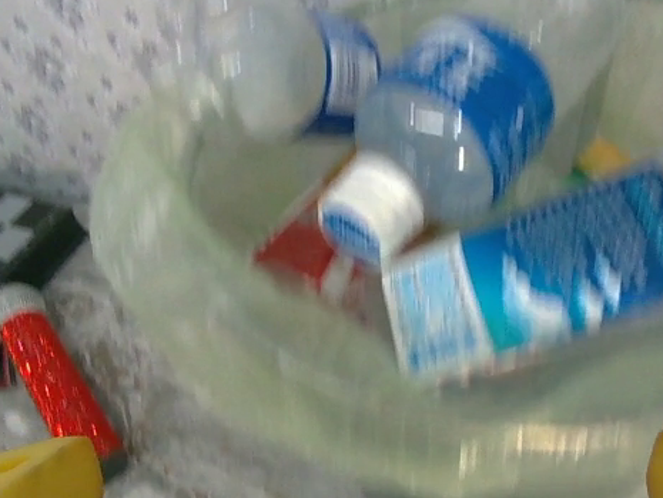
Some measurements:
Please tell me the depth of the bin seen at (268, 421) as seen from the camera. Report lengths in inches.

6.3 in

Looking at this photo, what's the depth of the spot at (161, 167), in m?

0.200 m

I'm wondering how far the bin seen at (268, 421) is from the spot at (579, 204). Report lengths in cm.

10.9 cm

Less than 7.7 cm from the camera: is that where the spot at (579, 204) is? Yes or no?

No

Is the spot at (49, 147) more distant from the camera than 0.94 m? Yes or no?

No

